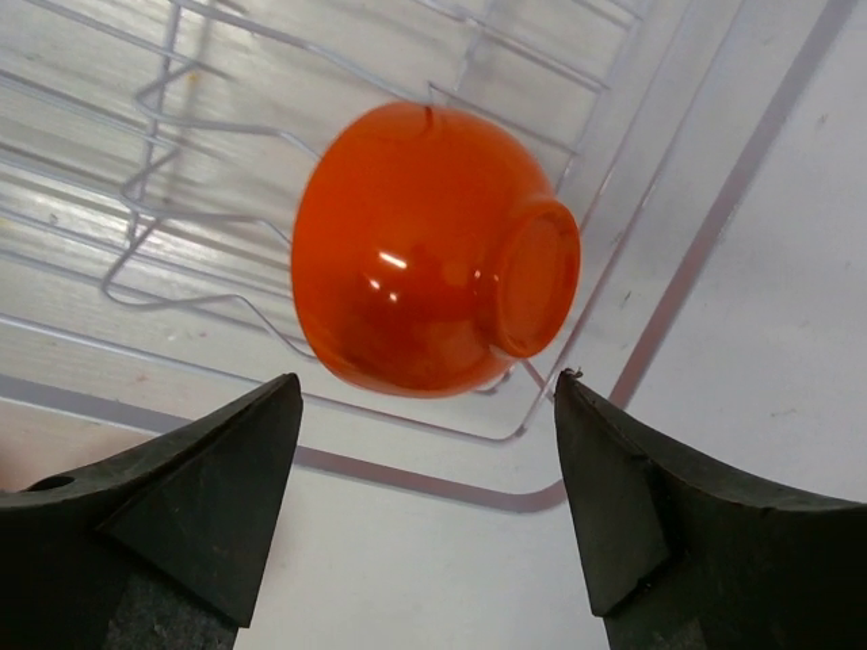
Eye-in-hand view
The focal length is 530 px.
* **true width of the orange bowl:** 97 mm
